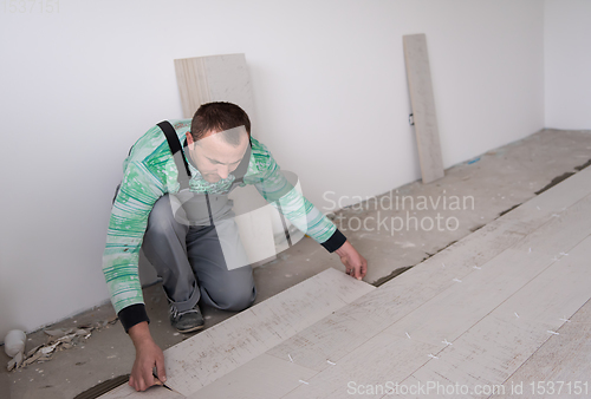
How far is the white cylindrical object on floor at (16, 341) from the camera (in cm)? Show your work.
Edges: (13, 329), (13, 357)
Actual size ≈ 11.8 cm
Apparent size = 357 − 329 = 28 px
Focal length ≈ 460 px
Depth = focal length × actual size / apparent size = 460 × 11.8 / 28 = 193.9 cm
